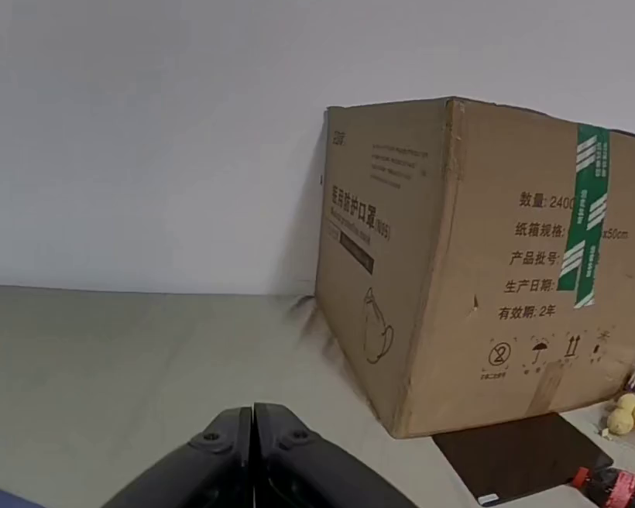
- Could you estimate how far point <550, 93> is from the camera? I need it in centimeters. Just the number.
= 121.5
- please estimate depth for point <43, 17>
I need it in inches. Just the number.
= 33.0
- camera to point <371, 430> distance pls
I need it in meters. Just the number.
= 0.659
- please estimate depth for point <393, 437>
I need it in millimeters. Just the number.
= 647
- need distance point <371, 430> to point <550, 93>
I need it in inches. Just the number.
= 45.3
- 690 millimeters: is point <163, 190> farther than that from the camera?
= Yes
